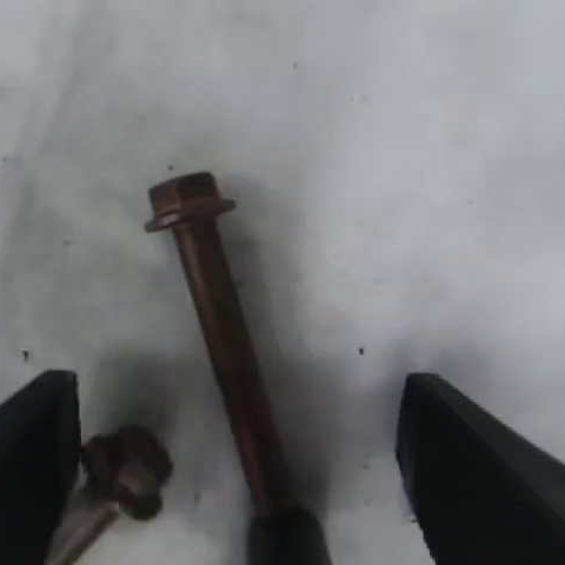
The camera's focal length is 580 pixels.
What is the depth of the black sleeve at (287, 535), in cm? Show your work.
Actual size ≈ 1.6 cm
Endpoints: (247, 535), (324, 535)
Size in pixels = 324 − 247 = 77 px
Distance = focal length × actual size ÷ size in pixels = 580 × 1.6 ÷ 77 = 12.1 cm
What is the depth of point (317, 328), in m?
0.136
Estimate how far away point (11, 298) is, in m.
0.136
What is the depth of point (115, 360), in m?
0.135
